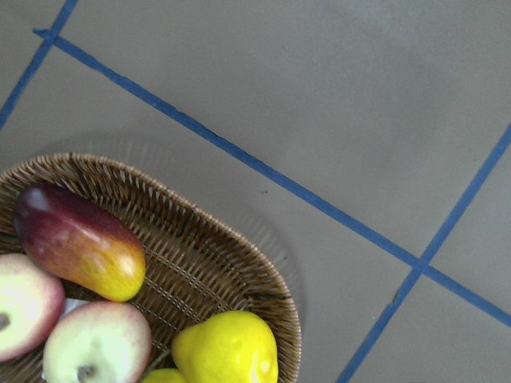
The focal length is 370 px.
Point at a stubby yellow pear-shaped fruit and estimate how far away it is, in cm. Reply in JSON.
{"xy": [231, 347], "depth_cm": 27.4}
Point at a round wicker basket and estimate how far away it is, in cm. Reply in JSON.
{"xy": [206, 270], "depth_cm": 33.6}
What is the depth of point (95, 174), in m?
0.305
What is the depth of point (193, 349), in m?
0.288
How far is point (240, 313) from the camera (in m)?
0.300
